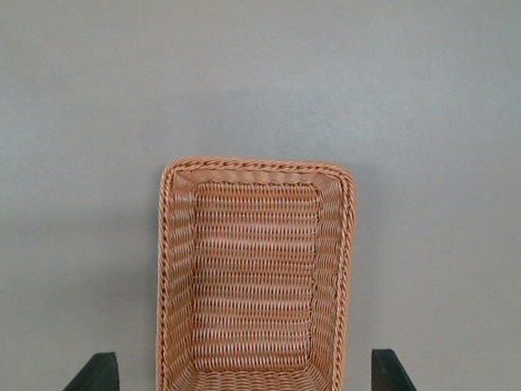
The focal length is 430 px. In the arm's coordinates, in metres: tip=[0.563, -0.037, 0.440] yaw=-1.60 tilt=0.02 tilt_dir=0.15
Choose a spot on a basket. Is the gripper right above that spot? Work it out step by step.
Basket: at (257, 230)
Spot straight below the gripper: (264, 216)
Error right in the picture ≈ -0.010 m
Error up in the picture ≈ -0.019 m
Picture right, in the arm's axes = (cos(yaw), sin(yaw)) = (cos(-1.60), sin(-1.60)) = (-0.029, -1.000)
Picture up, in the arm's axes = (-sin(yaw), cos(yaw)) = (1.000, -0.029)
Move = error right · picture right + error up · picture up = -0.010 · (-0.029, -1.000) + (-0.019) · (1.000, -0.029) = (-0.019, 0.011) m
Target = tip + move = (0.563, -0.037) + (-0.019, 0.011) = (0.544, -0.026) m
Length of the move = √((-0.019)² + 0.011²) = 0.022 m
Lined up (within 0.02 m)? 0.022 ≥ 0.02, so no
